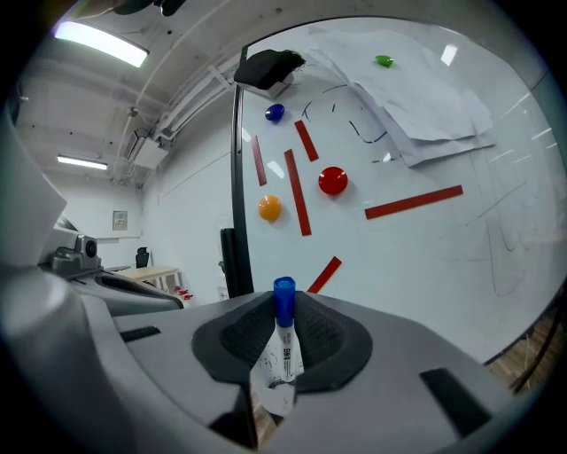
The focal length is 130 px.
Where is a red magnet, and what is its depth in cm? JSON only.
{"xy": [333, 180], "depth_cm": 12.6}
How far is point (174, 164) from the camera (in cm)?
200.4
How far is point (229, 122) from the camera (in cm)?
145.6
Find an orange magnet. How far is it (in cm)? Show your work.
Position in the image: (270, 206)
Endpoints: (269, 195), (269, 220)
Apparent span = 220 - 195 = 25 px
Physical span ≈ 2.9 cm
Distance from the camera = focal length * physical span / apparent span = 130 * 2.9 / 25 = 15.1 cm
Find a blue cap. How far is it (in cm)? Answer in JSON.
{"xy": [284, 285], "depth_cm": 10.1}
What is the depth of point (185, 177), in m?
1.793
